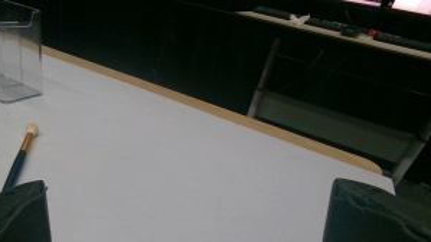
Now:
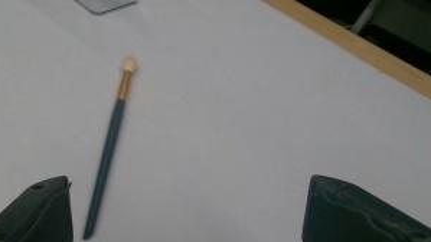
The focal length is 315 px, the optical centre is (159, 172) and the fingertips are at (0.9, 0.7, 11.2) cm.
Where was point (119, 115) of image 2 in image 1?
[20, 161]
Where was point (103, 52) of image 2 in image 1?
[9, 125]
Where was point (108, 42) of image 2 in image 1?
[15, 118]
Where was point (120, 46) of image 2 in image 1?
[25, 121]
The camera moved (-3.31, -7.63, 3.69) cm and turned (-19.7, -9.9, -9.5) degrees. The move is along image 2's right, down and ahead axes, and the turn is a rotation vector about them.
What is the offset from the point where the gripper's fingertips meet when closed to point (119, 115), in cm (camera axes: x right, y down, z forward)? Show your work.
In image 1: (20, 161)
Lens distortion: small
With the camera's turn undone = (20, 161) rotated by (19.7, 9.9, 9.5) degrees = (85, 31)
Parallax in y = 31 - 115 = -84 px
Pixels from centre = 31 - 172 = -141 px
Depth = (focal length × move down - pixels from centre × move ahead) / parallax = (315 × (-7.63) - (-141) × 3.69) / (-84) = (-2403.45 - (-520.29)) / (-84) = -1883.16 / (-84) = 22.4 cm
Right of the camera = (x - centre x) × depth / focal length = (119 - 159) × 22.4 / 315 = -2.8 cm
Down from the camera = (y - centre y) × depth / focal length = (115 - 172) × 22.4 / 315 = -4.1 cm
From the fingertips = (right, down, depth) - fingertips = (-2.8, -4.1, 22.4) - (0.9, 0.7, 11.2) = (-3.7, -4.8, 11.2) cm
Would closing now pinch that exact spot? no
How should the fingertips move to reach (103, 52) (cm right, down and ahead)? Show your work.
In image 1: (9, 125)
Lens distortion: small
With the camera's turn undone = (9, 125) rotated by (19.7, 9.9, 9.5) degrees = (76, -12)
Parallax in y = -12 - 52 = -64 px
Pixels from centre = -12 - 172 = -184 px
Depth = (focal length × move down - pixels from centre × move ahead) / parallax = (315 × (-7.63) - (-184) × 3.69) / (-64) = (-2403.45 - (-678.96)) / (-64) = -1724.49 / (-64) = 26.9 cm
Right of the camera ≈ -4.8 cm
Down from the camera ≈ -10.4 cm
From the fingertips = (right, down, depth) - fingertips = (-4.8, -10.4, 26.9) - (0.9, 0.7, 11.2) = (-5.7, -11.1, 15.7) cm
Would closing now pinch that exact spot? no
